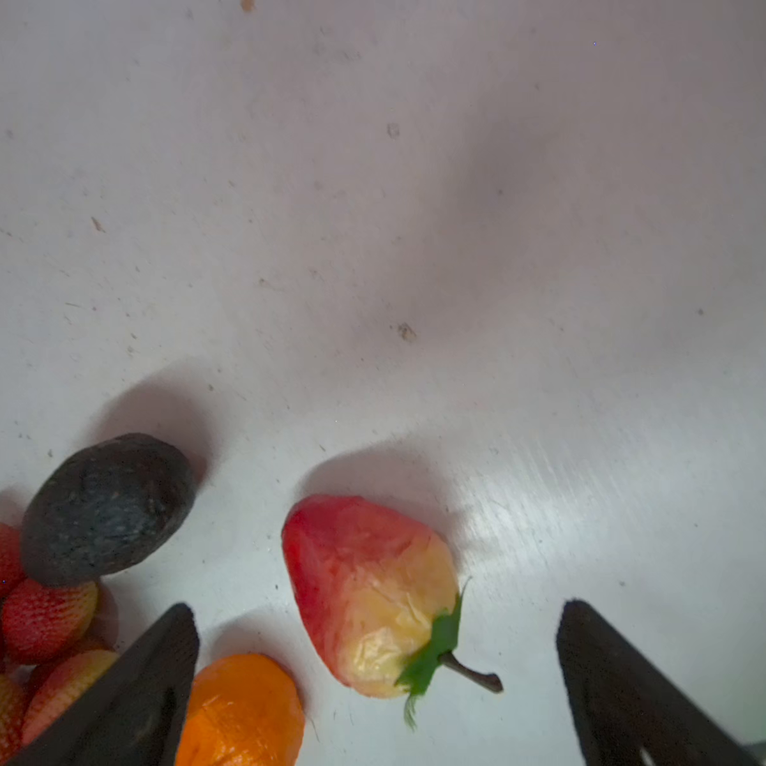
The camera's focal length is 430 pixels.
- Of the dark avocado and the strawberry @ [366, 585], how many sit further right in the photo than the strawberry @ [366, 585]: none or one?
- none
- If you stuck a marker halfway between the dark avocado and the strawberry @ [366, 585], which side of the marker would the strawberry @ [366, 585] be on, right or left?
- right
